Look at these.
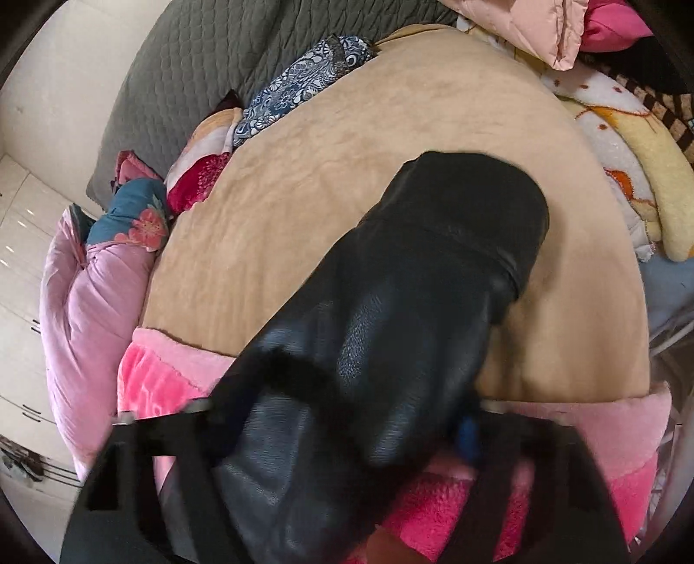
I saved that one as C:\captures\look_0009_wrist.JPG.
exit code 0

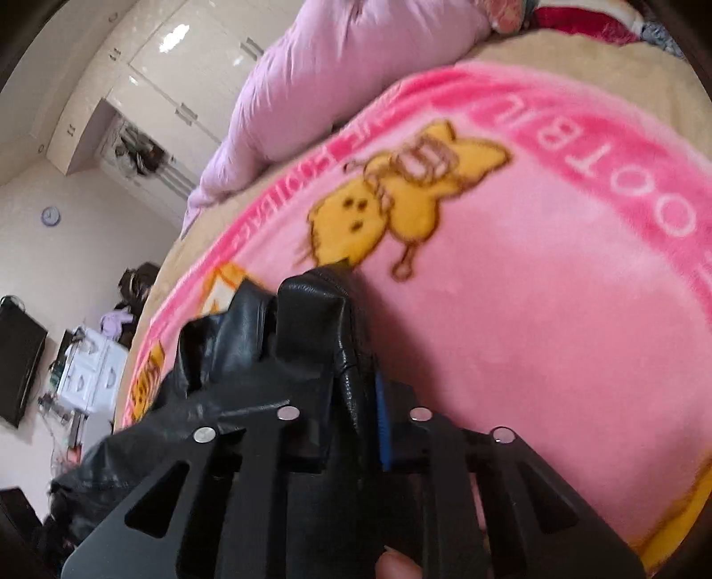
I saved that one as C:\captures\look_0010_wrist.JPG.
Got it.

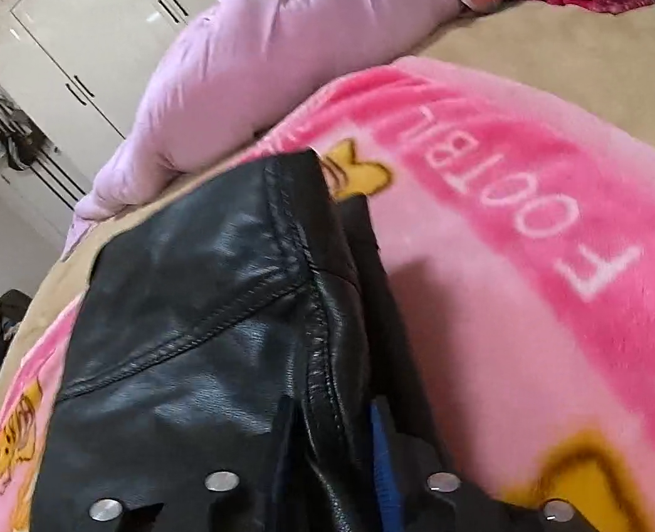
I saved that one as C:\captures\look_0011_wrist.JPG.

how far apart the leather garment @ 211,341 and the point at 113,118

2.660 m.

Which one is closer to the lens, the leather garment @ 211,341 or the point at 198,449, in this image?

The point at 198,449.

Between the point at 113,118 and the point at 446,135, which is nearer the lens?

The point at 446,135.

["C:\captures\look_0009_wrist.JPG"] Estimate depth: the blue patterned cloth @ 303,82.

0.424 m.

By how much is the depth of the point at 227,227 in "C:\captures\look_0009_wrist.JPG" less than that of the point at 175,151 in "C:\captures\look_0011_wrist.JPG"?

0.415 m.

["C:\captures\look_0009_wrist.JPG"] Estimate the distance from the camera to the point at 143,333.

0.383 m.

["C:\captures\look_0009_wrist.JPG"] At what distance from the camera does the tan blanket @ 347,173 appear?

0.212 m.

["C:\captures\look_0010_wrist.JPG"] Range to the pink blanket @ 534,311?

0.112 m.

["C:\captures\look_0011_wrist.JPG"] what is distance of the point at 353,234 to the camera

0.192 m.

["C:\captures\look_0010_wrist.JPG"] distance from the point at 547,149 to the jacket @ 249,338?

0.281 m.

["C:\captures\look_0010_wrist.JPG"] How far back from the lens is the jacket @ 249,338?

0.211 m.

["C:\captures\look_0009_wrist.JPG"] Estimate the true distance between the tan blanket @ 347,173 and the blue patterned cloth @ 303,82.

0.394 m.

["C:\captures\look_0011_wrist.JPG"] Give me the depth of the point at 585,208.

0.177 m.

